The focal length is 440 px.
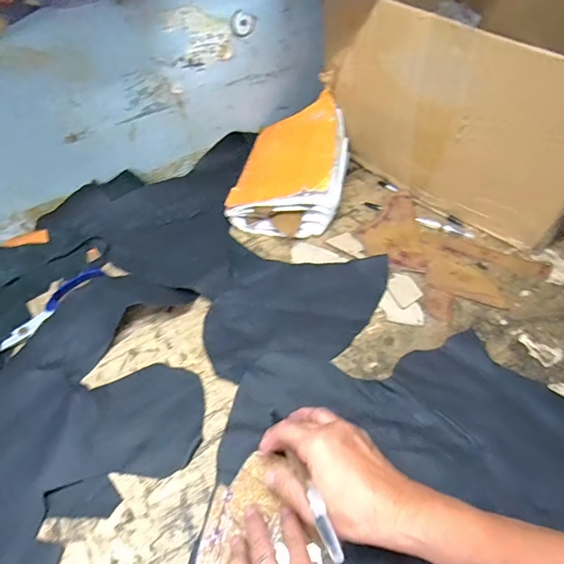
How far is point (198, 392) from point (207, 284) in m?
0.14

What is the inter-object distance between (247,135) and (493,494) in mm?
582

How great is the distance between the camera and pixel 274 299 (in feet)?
1.68

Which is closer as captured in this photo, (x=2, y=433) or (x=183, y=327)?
(x=2, y=433)

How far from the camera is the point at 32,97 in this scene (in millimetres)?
510

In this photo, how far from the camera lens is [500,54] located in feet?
1.40

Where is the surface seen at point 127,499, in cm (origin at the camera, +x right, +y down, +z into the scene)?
(-13.1, 18.4, 37.2)

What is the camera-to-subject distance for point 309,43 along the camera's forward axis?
0.65 meters

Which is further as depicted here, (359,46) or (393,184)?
(393,184)

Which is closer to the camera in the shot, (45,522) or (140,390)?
(45,522)

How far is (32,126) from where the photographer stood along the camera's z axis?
0.53 metres

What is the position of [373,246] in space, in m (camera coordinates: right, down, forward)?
(0.118, -0.046, 0.565)

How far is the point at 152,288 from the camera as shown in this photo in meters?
0.52

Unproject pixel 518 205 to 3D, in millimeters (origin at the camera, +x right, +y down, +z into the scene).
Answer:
(284, -92, 529)

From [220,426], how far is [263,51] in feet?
1.68

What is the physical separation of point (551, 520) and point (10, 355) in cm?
53.0

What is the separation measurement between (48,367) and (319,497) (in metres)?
0.31

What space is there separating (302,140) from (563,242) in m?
0.36

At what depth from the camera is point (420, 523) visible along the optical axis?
0.927 ft

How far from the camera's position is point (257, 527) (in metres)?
0.33

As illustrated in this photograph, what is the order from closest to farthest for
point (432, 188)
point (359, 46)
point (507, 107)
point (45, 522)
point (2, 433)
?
point (45, 522) → point (2, 433) → point (507, 107) → point (359, 46) → point (432, 188)

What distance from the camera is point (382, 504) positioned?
0.29m

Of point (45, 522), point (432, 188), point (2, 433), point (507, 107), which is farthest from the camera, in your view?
point (432, 188)
